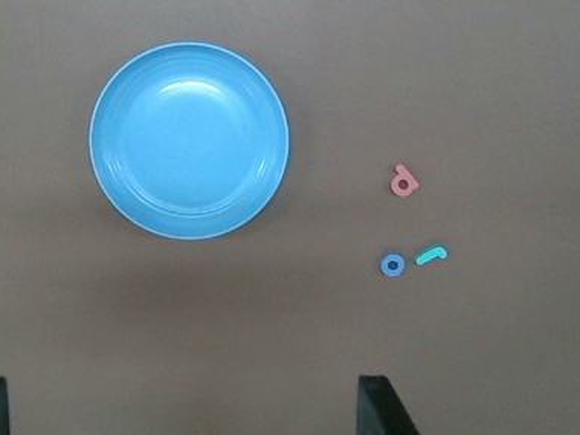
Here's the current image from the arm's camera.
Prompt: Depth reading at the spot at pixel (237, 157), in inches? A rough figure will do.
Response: approximately 24 inches

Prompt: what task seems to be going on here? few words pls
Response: likely picking up small letter-shaped pieces

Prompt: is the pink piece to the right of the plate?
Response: yes, it is

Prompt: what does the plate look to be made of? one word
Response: plastic

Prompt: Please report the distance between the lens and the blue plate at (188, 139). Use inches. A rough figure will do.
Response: approximately 23 inches

